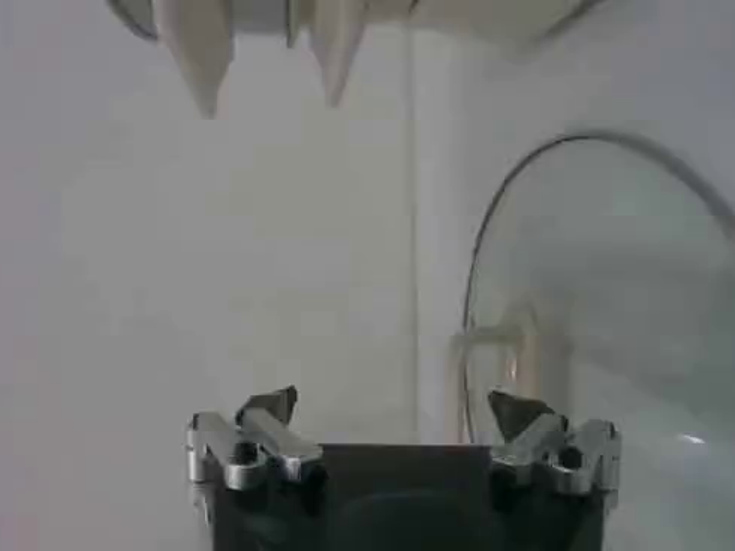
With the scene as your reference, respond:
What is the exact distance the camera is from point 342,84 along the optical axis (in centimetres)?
22.4

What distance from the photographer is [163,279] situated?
21.61 inches

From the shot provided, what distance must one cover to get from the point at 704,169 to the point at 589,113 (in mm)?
78

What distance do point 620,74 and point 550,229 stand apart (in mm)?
93

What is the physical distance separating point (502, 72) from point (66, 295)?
49.4 centimetres

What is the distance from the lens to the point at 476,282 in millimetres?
391

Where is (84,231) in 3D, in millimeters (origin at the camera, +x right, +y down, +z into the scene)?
(-307, -48, 534)

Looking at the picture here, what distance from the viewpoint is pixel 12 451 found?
21.55 inches

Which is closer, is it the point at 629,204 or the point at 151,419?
the point at 629,204

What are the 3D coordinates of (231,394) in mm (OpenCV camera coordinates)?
(-157, 138, 570)

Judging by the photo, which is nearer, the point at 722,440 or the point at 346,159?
the point at 722,440

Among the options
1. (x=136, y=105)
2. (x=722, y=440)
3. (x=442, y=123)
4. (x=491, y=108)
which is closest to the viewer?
(x=722, y=440)

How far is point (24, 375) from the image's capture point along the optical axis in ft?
1.775

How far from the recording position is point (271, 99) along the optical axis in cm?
54.3

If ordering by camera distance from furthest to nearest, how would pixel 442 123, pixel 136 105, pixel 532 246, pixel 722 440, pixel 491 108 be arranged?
pixel 136 105
pixel 442 123
pixel 491 108
pixel 532 246
pixel 722 440

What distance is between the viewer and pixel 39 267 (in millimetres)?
532

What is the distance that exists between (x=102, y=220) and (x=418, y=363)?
38.9 centimetres

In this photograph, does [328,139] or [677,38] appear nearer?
[677,38]

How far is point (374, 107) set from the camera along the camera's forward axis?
0.556 meters

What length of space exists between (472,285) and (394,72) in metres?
0.288

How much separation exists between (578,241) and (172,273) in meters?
0.437

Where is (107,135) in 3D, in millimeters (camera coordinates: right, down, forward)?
(-279, -150, 527)

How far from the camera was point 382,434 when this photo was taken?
598 mm
